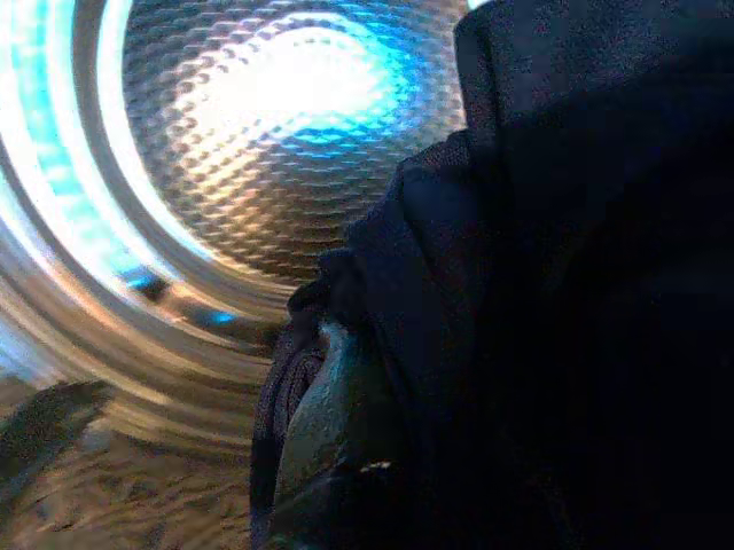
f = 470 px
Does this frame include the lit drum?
Yes.
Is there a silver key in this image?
No.
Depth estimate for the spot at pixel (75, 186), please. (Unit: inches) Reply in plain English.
The range from the camera to the spot at pixel (75, 186) is 13.0in.
